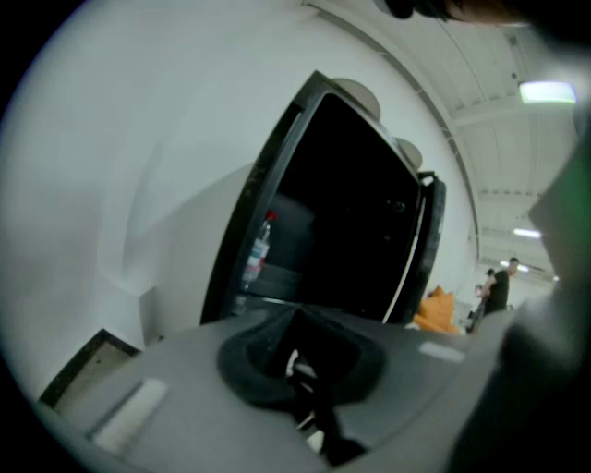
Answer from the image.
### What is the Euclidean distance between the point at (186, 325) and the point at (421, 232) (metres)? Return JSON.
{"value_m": 0.885}

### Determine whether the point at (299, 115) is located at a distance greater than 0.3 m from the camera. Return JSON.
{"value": false}

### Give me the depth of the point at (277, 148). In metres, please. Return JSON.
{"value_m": 0.141}

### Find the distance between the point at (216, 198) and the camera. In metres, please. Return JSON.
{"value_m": 0.446}

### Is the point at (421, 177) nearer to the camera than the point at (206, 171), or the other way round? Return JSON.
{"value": "point at (421, 177)"}

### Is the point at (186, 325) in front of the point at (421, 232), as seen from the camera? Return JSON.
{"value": false}

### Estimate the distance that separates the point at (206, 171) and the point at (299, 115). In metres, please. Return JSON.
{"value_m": 0.439}

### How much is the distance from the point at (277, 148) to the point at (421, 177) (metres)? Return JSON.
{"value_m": 0.376}

